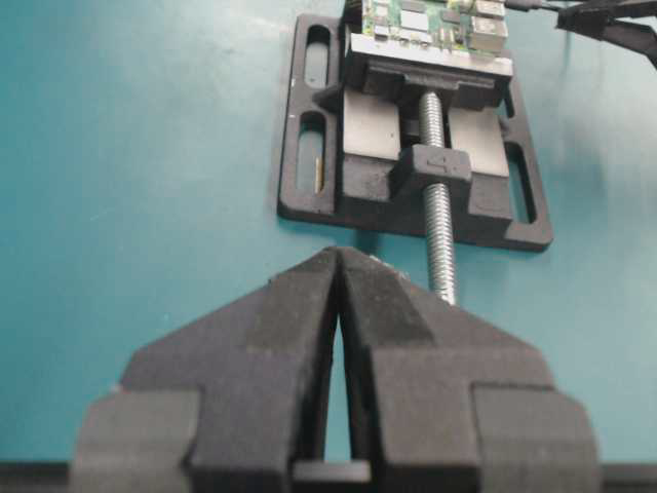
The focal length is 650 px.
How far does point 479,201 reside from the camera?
371 millimetres

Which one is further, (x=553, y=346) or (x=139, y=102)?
(x=139, y=102)

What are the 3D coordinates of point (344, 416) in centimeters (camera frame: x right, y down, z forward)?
(1.3, 8.1, 30.5)

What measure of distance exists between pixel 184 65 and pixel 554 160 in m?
0.26

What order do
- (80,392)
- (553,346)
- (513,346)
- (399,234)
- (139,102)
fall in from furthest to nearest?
(139,102) > (399,234) > (553,346) > (80,392) > (513,346)

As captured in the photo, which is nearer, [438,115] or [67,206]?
[67,206]

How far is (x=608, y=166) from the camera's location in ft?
1.49

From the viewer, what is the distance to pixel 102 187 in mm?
367

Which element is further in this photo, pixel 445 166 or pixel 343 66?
pixel 343 66

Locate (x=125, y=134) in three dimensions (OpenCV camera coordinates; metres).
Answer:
(-0.116, -0.066, 0.394)

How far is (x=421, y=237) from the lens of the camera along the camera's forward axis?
1.267ft

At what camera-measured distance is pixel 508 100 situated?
1.543 feet

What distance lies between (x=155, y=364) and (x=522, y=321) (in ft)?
1.02

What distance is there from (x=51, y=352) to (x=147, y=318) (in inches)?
1.81

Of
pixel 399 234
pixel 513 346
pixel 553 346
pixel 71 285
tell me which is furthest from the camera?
pixel 399 234

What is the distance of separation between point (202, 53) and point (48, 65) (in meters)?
0.10

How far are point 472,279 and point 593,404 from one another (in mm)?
90

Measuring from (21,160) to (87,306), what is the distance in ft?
0.35

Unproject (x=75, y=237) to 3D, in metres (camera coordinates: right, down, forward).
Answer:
(-0.127, -0.003, 0.343)

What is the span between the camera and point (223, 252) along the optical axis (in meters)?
0.35

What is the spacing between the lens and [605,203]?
1.413 feet

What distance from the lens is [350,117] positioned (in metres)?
0.40

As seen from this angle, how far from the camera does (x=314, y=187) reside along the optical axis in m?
0.40
